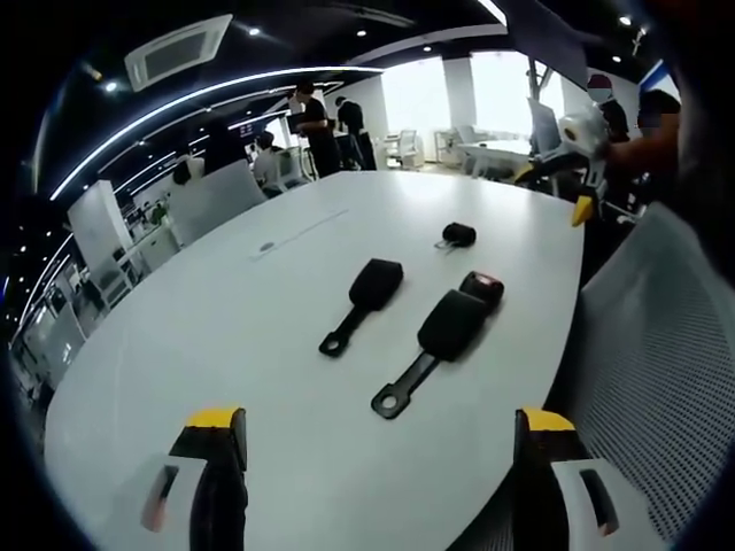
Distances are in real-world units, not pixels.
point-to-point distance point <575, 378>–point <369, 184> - 0.79 meters
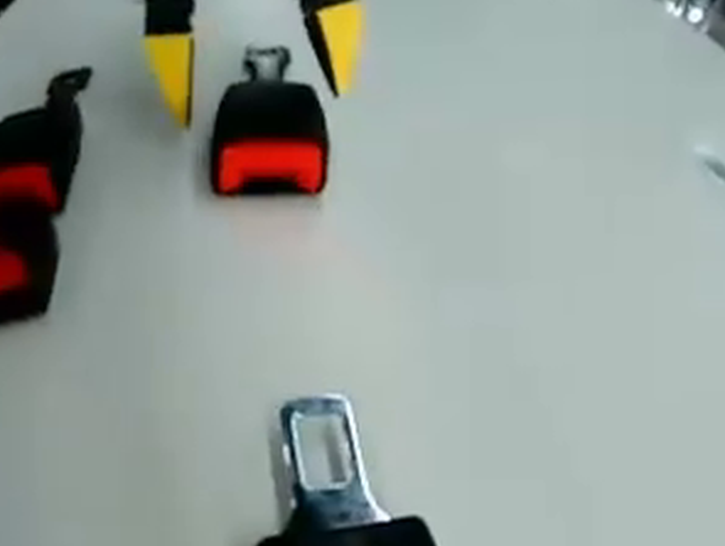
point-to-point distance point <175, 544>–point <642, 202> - 0.31 meters
